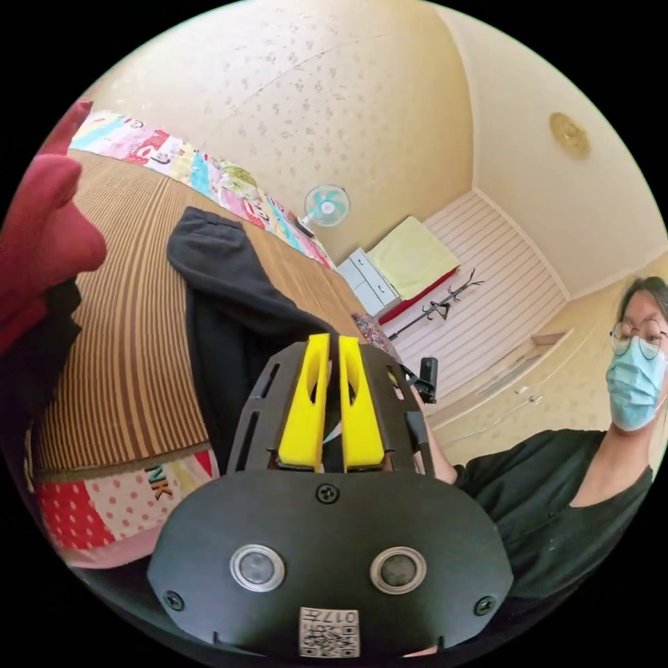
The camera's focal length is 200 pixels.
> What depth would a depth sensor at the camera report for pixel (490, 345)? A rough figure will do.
8 feet
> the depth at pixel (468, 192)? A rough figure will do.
8 feet
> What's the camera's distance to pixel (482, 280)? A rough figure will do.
8 feet
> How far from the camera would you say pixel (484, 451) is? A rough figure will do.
3 feet
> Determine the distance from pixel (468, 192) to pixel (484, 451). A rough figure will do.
12 feet
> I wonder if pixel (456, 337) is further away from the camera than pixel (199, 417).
yes
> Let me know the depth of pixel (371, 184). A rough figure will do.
6 feet
